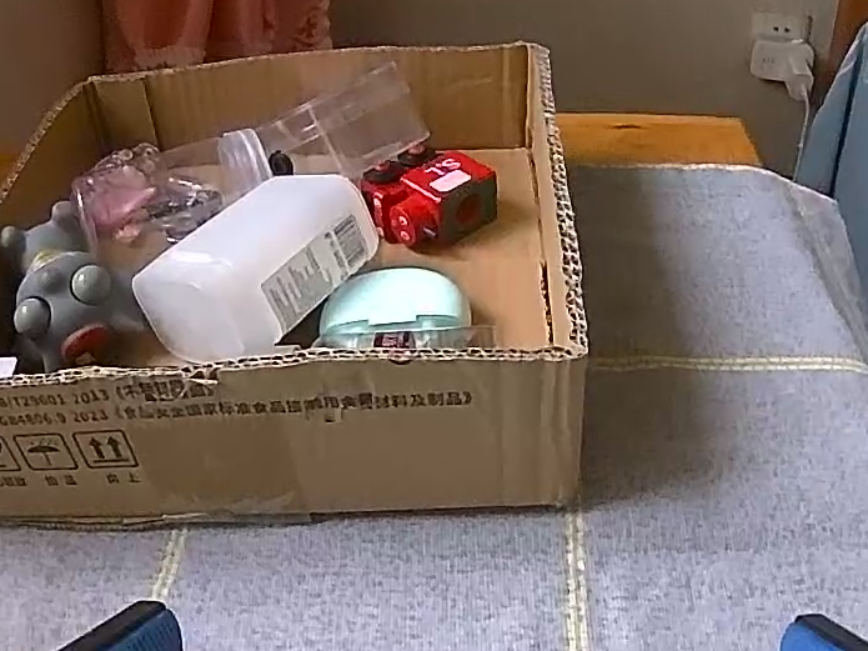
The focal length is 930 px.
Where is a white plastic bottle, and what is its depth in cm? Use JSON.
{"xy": [255, 270], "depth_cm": 34.0}
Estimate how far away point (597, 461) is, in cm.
36.0
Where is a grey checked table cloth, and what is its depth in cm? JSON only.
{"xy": [705, 520], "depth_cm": 33.9}
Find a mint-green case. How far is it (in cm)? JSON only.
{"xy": [392, 308], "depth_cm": 36.1}
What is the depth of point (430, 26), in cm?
124.0
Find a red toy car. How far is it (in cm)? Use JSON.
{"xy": [436, 198], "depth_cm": 41.2}
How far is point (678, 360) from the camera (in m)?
0.40
